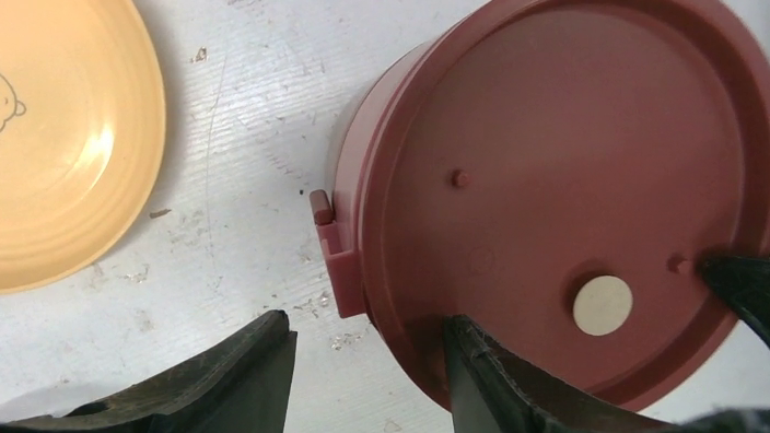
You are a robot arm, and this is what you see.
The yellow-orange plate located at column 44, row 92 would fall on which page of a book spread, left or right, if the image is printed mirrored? right
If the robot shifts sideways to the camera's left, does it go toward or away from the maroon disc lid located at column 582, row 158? away from
